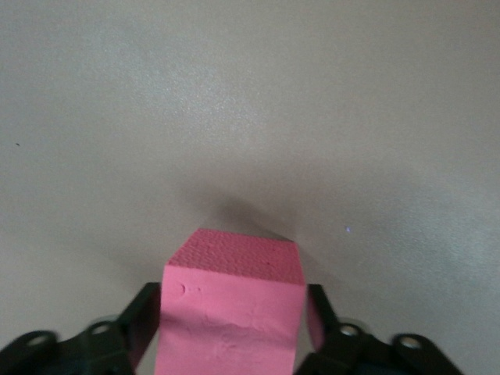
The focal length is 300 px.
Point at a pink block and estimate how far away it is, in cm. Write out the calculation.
Location: (233, 288)
Opposite edges: (162, 300), (301, 311)
Size in the image = √((301 - 162)² + (311 - 300)²) = 139 px
True size ≈ 5.8 cm
Depth = focal length · true size / size in the image = 300 · 5.8 / 139 = 12.5 cm
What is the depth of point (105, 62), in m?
0.173
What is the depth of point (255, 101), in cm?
17.1
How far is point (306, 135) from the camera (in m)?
0.172
